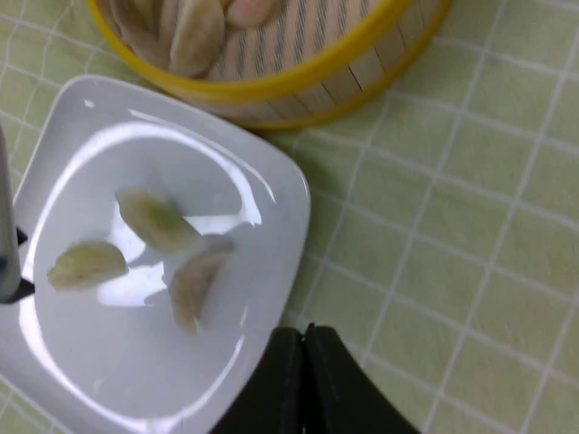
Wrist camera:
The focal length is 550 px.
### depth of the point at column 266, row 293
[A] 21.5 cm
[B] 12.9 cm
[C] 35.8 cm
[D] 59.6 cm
C

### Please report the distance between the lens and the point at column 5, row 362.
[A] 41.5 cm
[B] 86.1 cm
A

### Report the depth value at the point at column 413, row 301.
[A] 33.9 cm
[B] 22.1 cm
A

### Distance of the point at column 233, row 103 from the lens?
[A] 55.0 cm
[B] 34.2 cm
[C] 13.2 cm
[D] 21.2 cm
B

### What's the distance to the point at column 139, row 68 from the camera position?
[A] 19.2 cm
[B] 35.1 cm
B

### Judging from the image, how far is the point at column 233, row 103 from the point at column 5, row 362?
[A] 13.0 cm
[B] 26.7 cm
B

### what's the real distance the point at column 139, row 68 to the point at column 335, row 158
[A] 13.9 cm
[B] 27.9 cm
A

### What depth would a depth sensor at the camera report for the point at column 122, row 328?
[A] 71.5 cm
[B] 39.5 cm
B

